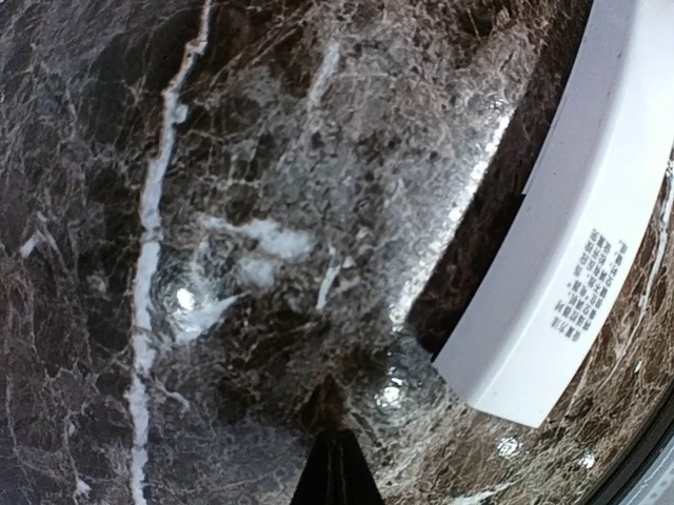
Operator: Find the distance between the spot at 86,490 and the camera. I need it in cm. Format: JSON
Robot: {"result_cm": 9.7}
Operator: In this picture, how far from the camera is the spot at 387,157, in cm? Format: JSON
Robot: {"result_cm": 8.3}
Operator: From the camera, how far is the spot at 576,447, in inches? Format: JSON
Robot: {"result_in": 4.5}
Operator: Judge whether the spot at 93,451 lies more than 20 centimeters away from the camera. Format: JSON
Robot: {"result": false}
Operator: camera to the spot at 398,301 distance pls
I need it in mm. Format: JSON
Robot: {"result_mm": 91}
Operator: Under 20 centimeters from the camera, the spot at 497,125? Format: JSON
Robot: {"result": true}
